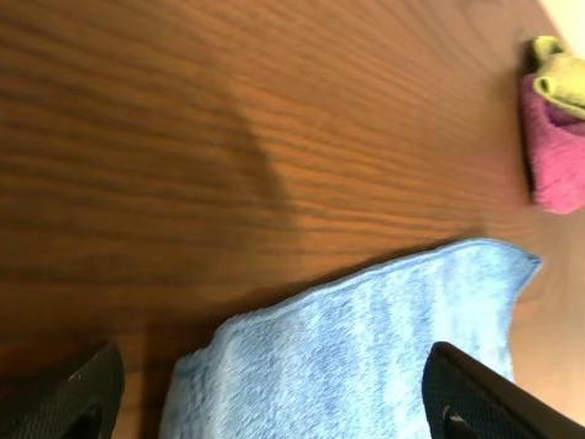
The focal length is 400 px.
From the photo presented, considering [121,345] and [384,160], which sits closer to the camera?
[121,345]

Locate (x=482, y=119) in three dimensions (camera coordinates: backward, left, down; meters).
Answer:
(-0.313, -0.144, -0.076)

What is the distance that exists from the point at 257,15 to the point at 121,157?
2.94 inches

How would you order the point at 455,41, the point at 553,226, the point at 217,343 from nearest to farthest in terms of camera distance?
the point at 217,343 → the point at 455,41 → the point at 553,226

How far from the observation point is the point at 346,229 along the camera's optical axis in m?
0.173

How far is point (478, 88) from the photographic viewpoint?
0.309 meters

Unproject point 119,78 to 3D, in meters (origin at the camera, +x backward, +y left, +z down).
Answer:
(-0.101, 0.045, -0.036)

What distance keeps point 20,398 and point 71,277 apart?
33 mm

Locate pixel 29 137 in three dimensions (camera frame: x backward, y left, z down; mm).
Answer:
(-85, 58, -18)

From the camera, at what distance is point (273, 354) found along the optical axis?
0.437ft

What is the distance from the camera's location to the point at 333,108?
6.69 inches

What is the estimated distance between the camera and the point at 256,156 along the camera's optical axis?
136 millimetres

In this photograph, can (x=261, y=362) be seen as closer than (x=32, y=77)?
No

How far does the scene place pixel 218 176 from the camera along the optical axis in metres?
0.123

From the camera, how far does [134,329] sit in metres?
0.101

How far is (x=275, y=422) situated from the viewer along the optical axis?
0.134 meters

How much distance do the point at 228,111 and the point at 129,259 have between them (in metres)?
0.056

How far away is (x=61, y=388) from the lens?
0.223 feet

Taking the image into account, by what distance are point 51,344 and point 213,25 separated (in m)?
0.101

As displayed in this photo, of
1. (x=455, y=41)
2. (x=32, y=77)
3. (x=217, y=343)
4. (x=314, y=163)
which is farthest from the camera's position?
(x=455, y=41)

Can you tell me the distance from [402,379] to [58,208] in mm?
173

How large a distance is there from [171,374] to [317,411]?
67mm
